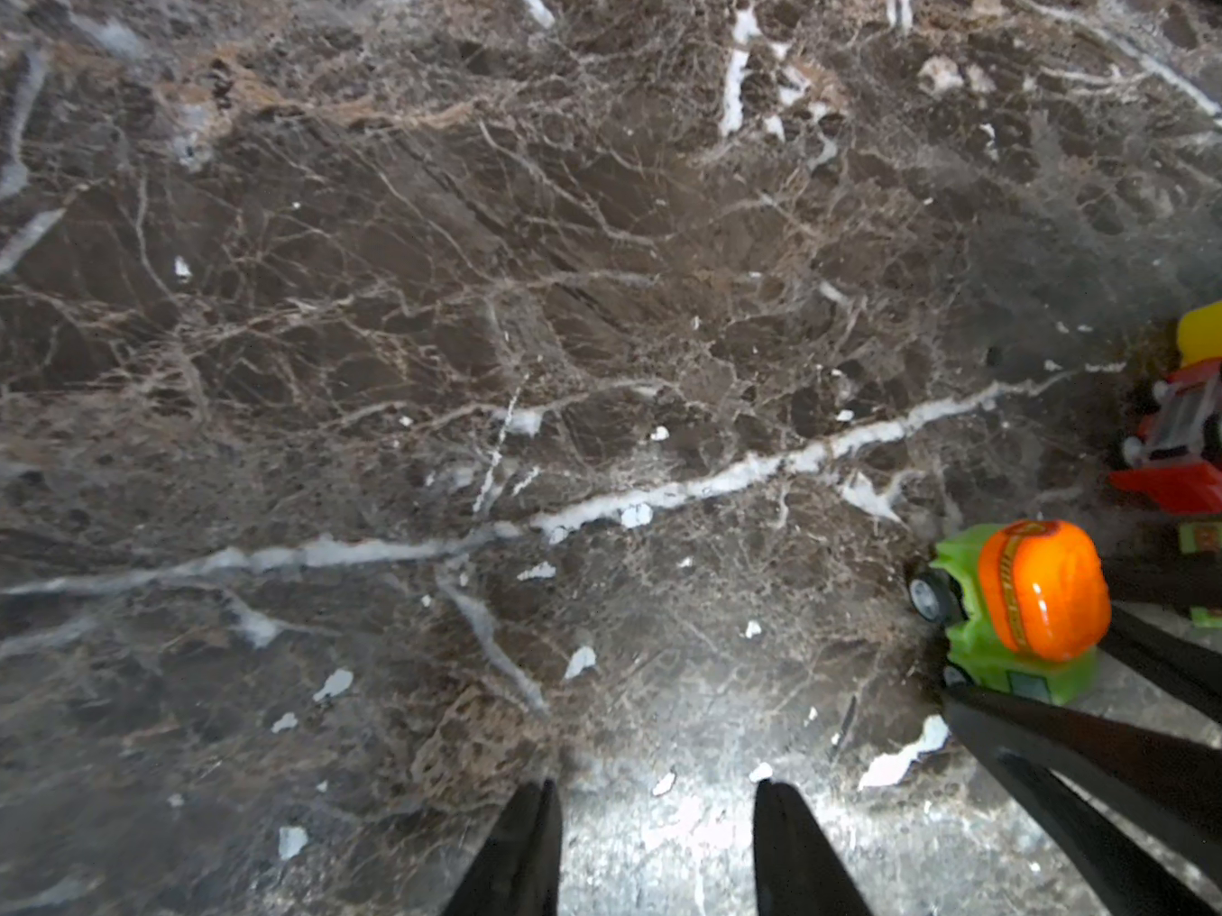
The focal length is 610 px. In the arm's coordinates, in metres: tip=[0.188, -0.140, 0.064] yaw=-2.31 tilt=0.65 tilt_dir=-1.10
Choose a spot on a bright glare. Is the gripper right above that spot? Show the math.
Bright glare: pixel (679, 830)
Going straight down, the gripper lands at: (598, 719)
Gap right in the picture ≈ 0.021 m
Gap up in the picture ≈ -0.026 m
Picture right, in the arm's axes = (cos(yaw), sin(yaw)) = (cos(-2.31), sin(-2.31)) = (-0.674, -0.739)
Picture up, in the arm's axes = (-sin(yaw), cos(yaw)) = (0.739, -0.674)
Move = gap right × picture right + gap up × picture up = 0.021 × (-0.674, -0.739) + (-0.026) × (0.739, -0.674) = (-0.033, 0.002) m
Target = tip + move = (0.188, -0.140) + (-0.033, 0.002) = (0.155, -0.138) m
Length of the move = √((-0.033)² + 0.002²) = 0.033 m
Lined up (within 0.02 m)? 0.033 ≥ 0.02, so no
